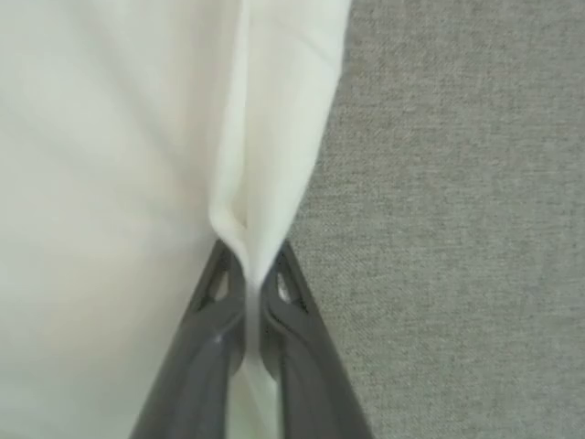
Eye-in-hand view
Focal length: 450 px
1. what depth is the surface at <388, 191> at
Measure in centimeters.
approximately 13.1 cm
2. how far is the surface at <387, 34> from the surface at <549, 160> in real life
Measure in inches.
approximately 2.4 in
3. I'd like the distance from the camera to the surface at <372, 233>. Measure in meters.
approximately 0.129 m
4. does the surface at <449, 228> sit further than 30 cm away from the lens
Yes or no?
no
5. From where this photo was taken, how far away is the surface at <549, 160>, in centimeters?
approximately 14.0 cm
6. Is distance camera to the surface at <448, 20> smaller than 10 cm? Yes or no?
no
